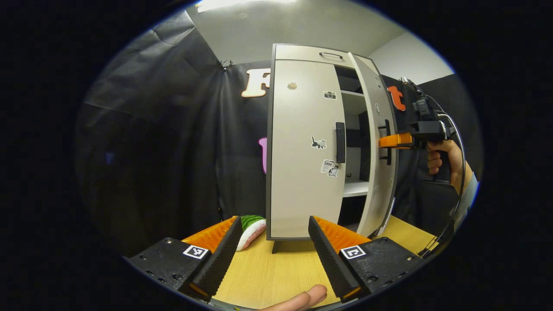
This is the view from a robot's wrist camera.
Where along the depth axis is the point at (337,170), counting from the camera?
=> 42.8cm
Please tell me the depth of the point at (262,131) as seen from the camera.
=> 85.4cm
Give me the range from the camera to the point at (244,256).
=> 44.7cm
